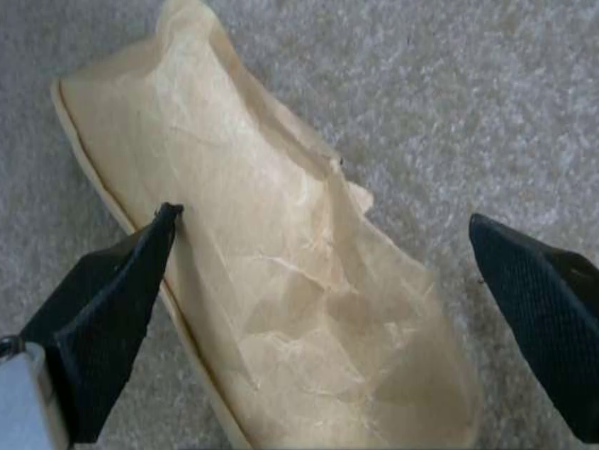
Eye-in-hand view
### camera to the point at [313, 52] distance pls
about 193 millimetres

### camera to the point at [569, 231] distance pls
about 157 millimetres

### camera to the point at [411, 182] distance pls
about 168 millimetres

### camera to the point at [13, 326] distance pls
about 154 millimetres

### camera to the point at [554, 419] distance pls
about 134 millimetres

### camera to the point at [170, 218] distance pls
about 111 millimetres

